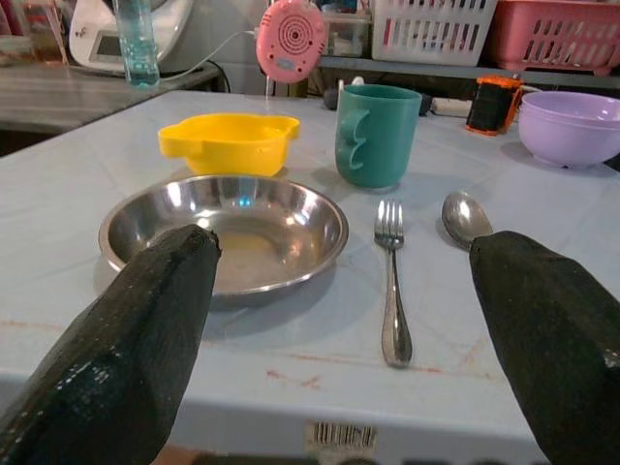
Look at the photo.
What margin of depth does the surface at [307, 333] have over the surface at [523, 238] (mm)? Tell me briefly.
Close to 124 mm.

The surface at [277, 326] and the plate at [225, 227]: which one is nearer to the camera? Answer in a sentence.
I'd say the surface at [277, 326].

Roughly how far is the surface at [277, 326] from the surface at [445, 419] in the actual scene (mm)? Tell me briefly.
~94 mm

